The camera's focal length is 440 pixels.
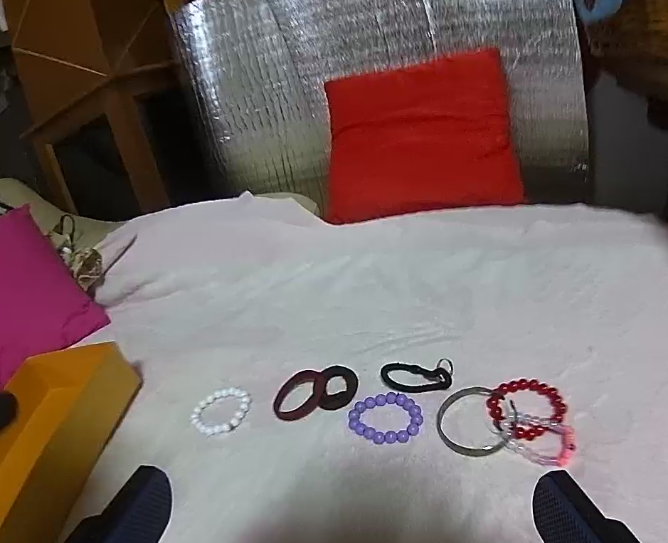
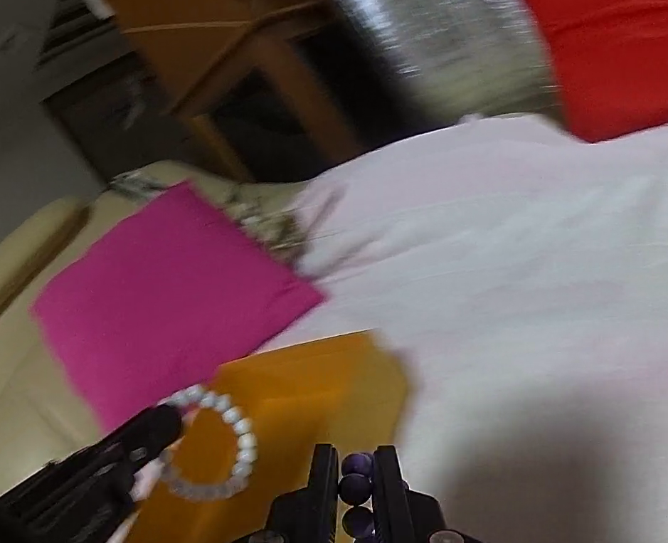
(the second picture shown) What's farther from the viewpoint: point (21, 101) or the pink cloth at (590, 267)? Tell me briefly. Point (21, 101).
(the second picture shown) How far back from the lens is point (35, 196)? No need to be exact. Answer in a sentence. I'd say 3647 mm.
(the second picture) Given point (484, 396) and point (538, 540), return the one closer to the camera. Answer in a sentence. Point (538, 540) is in front.
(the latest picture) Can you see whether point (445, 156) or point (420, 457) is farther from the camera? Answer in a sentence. Point (445, 156) is farther.
